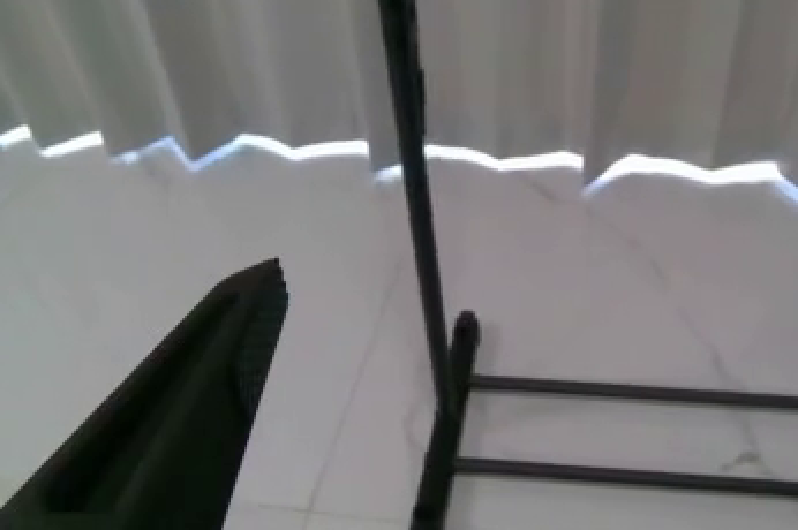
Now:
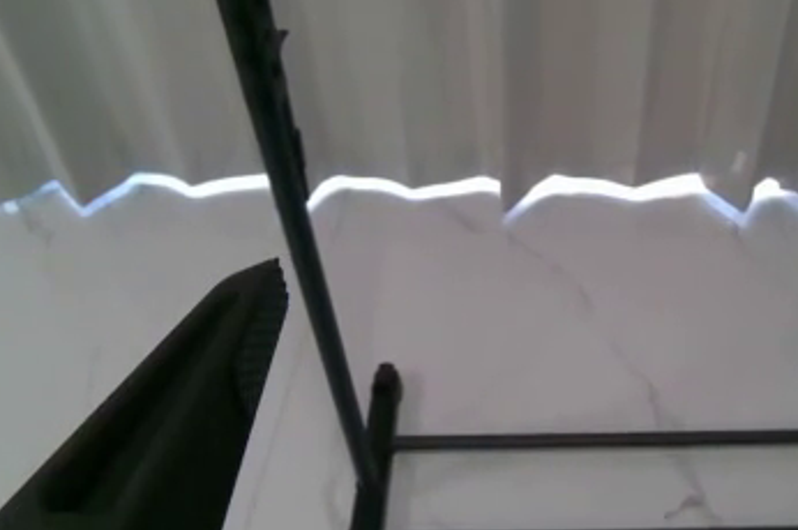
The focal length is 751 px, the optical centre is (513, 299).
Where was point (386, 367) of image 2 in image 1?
[467, 314]
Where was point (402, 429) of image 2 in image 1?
[479, 369]
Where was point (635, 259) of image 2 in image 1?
[707, 238]
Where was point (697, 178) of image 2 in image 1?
[773, 166]
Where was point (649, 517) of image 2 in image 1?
[706, 467]
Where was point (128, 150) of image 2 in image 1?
[238, 113]
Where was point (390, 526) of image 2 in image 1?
[464, 452]
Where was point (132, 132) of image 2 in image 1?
[244, 97]
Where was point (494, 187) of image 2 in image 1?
[576, 163]
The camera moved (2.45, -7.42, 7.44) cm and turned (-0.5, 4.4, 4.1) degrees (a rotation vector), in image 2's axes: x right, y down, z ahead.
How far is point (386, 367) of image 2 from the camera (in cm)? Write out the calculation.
Match in image 1: (467, 314)
Lens distortion: small
Without the rotation = (467, 314) rotated by (0.5, -4.4, -4.1) degrees = (410, 313)
Disparity in y = 313 − 367 = -54 px
Pixels from centre = 313 − 299 = 14 px
Depth = (focal length × move down − pixels from centre × move ahead) ÷ disparity = (751 × (-7.42) − 14 × 7.44) ÷ (-54) = (-5572.42 − 104.16) ÷ (-54) = -5676.58 ÷ (-54) = 105.1 cm
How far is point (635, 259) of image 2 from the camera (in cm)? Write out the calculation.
Match in image 1: (707, 238)
Lens distortion: small
Without the rotation = (707, 238) rotated by (0.5, -4.4, -4.1) degrees = (642, 221)
Disparity in y = 221 − 259 = -38 px
Pixels from centre = 221 − 299 = -78 px
Depth = (focal length × move down − pixels from centre × move ahead) ÷ disparity = (751 × (-7.42) − (-78) × 7.44) ÷ (-38) = (-5572.42 − (-580.32)) ÷ (-38) = -4992.1 ÷ (-38) = 131.4 cm
